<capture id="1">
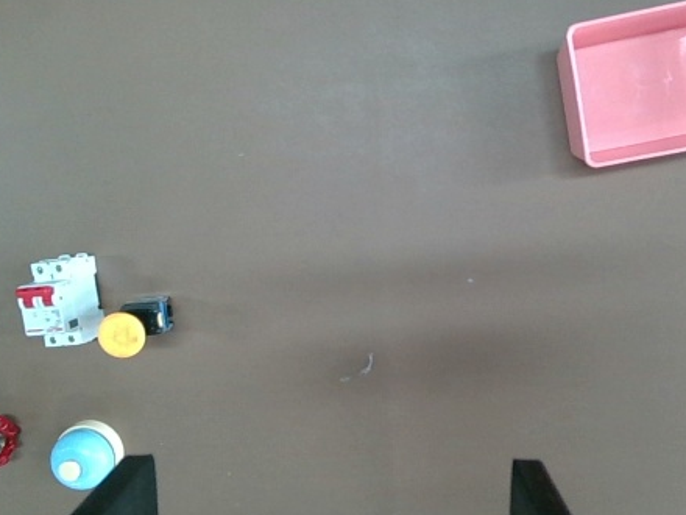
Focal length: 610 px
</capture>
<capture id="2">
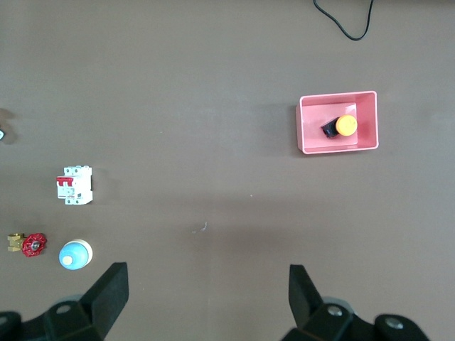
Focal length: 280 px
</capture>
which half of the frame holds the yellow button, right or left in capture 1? left
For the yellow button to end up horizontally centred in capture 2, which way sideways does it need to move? left
